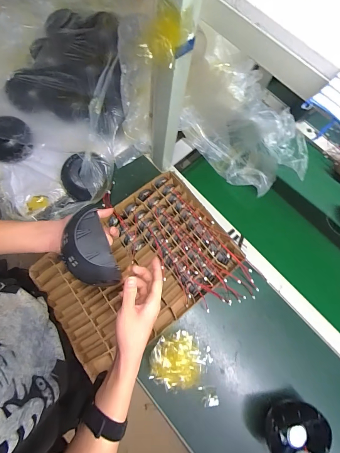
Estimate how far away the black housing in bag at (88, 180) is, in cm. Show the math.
Opposite edges: (60, 175), (111, 175)
Real size ~ 13.4 cm
Size in pixels = 111 - 60 = 51 px
Focal length ~ 260 px
Distance from the camera = focal length * real size / size in pixels = 260 * 13.4 / 51 = 68.3 cm
